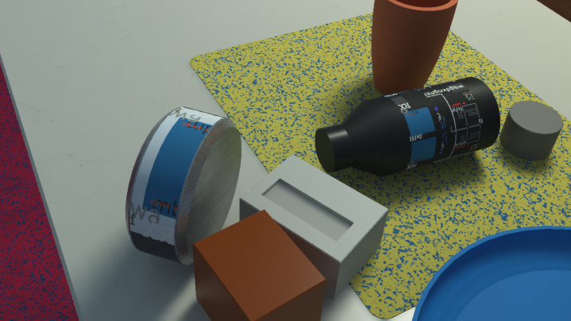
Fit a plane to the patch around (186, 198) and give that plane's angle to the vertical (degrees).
29 deg
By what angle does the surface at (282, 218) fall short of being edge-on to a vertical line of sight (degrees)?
90 deg
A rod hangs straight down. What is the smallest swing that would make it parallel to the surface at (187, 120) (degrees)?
79 deg
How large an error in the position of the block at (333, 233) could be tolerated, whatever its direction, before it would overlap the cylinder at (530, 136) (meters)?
0.140 m
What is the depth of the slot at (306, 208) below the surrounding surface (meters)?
0.003 m
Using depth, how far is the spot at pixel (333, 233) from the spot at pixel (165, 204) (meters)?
0.095 m
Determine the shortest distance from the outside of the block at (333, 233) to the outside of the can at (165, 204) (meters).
0.011 m
